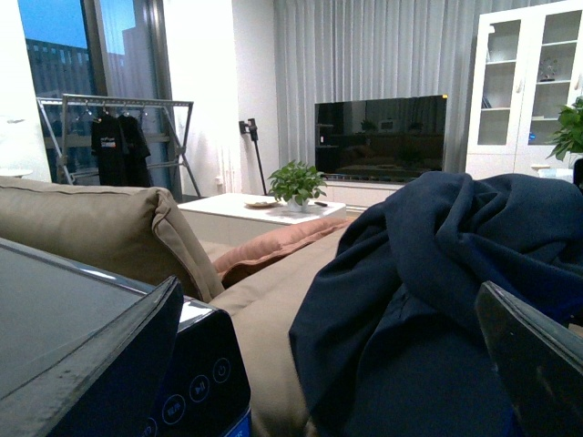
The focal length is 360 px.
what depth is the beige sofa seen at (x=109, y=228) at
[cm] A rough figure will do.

roughly 66cm

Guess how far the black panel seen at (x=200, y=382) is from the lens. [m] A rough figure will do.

roughly 0.25m

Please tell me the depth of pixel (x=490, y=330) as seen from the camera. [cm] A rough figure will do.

roughly 9cm

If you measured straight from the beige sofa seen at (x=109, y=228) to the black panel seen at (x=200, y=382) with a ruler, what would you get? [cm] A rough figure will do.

roughly 49cm

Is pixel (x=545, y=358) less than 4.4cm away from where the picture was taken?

no

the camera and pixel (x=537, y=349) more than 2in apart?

yes

